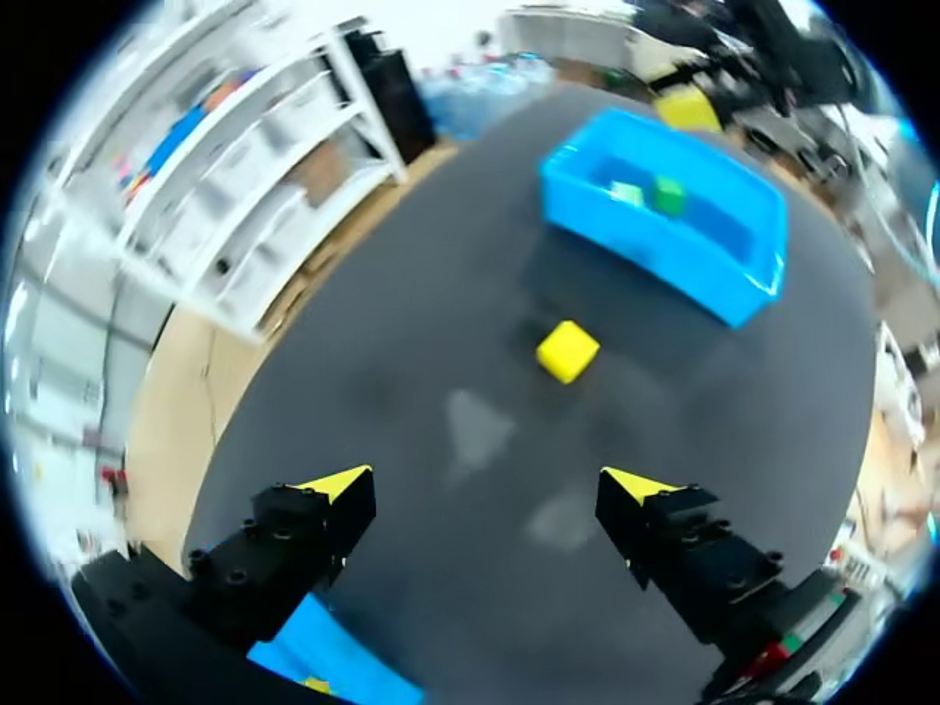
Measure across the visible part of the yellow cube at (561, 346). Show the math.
Physical span ≈ 3.5 cm
Edges: (549, 335), (585, 368)
Span in pixels = √((585 − 549)² + (368 − 335)²) = 49 px
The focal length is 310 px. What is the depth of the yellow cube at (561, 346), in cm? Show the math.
Distance from the camera = focal length × physical span / span in pixels = 310 × 3.5 / 49 = 22.1 cm
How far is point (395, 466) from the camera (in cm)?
24.1
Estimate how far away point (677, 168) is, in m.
0.256
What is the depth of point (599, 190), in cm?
20.8
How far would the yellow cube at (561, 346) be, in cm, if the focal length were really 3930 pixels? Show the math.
Distance from the camera = focal length × physical span / span in pixels = 3930 × 3.5 / 49 = 280.7 cm
